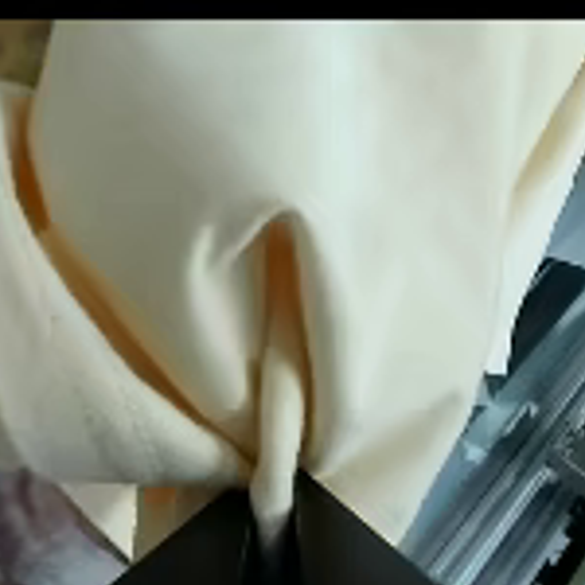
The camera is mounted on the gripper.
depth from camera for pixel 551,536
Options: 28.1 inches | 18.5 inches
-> 28.1 inches
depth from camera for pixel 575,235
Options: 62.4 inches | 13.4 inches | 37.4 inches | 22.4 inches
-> 22.4 inches
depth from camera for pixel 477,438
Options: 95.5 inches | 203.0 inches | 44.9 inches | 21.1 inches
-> 21.1 inches
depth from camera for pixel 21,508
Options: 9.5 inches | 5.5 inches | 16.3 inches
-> 9.5 inches
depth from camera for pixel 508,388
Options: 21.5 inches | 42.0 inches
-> 21.5 inches
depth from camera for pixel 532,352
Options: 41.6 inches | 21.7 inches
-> 21.7 inches
